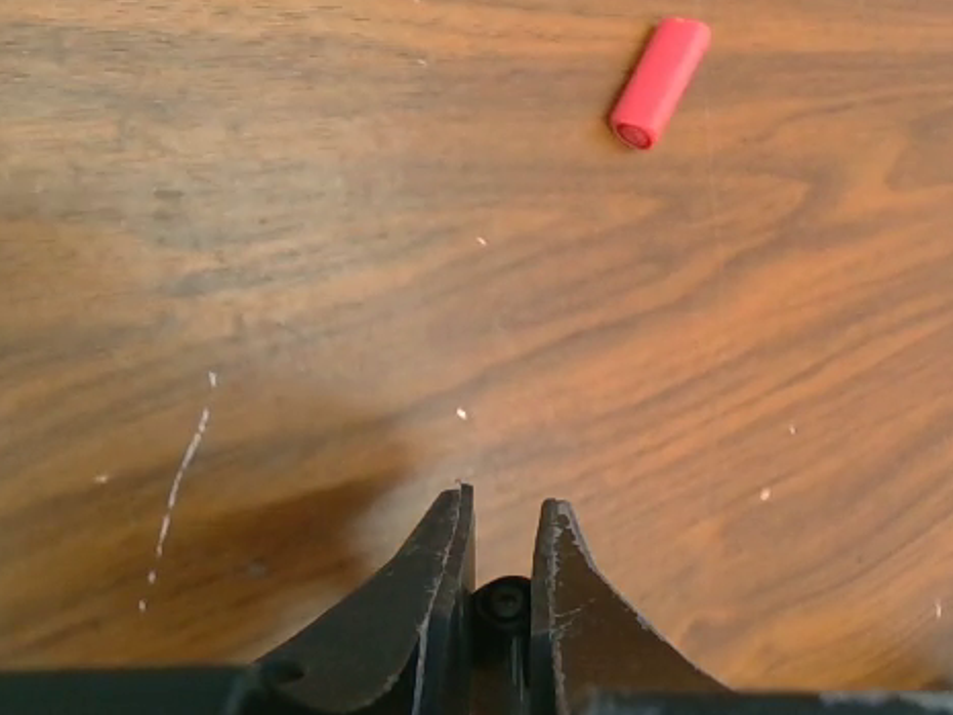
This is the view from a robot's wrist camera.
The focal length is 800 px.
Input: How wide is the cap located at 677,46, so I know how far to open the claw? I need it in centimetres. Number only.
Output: 1.2
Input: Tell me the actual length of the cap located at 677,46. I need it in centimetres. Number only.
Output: 3.1
